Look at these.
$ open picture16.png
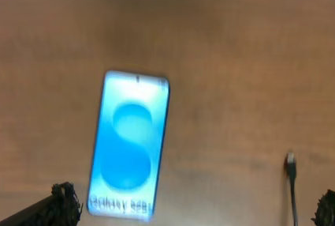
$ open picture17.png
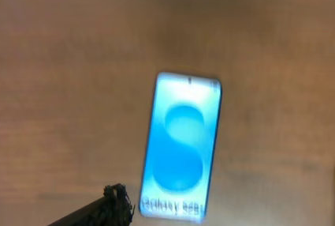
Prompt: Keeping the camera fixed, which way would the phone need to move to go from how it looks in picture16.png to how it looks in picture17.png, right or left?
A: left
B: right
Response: B

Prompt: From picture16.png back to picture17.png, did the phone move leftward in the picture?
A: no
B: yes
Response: A

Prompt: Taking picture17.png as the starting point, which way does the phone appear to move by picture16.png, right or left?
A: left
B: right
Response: A

